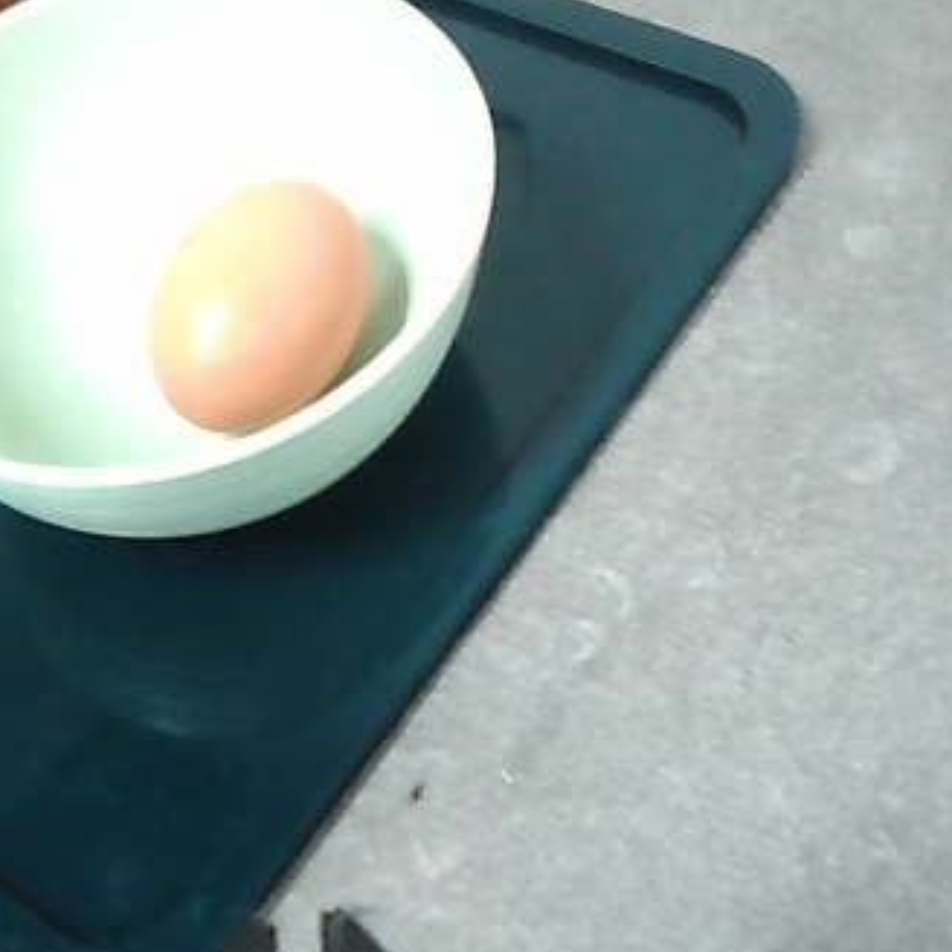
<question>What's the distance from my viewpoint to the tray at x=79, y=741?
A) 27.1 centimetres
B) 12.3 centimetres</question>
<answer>A</answer>
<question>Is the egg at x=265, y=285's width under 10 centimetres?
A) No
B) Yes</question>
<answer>B</answer>
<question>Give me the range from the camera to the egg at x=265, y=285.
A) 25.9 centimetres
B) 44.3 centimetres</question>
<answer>A</answer>
